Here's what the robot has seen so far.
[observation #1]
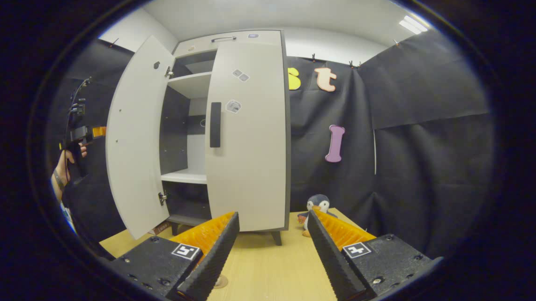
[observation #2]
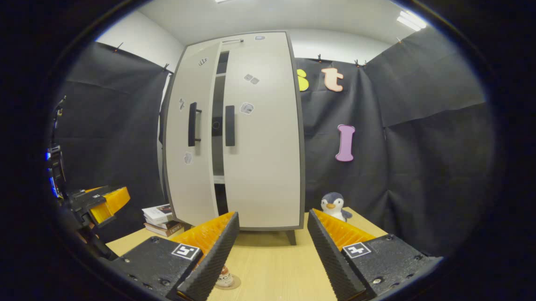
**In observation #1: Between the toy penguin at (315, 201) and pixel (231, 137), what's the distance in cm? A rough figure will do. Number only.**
50

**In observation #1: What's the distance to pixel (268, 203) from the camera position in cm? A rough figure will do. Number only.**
48

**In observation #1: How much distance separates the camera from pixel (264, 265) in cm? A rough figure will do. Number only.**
40

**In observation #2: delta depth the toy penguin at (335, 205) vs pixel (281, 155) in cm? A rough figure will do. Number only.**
10

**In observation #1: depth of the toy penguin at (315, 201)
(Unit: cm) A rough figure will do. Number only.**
63

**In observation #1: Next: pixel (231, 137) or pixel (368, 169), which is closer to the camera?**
pixel (231, 137)

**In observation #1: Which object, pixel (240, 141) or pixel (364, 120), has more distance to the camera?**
pixel (364, 120)

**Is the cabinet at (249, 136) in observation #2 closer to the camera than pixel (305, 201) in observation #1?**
yes

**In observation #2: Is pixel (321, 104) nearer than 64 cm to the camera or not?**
no

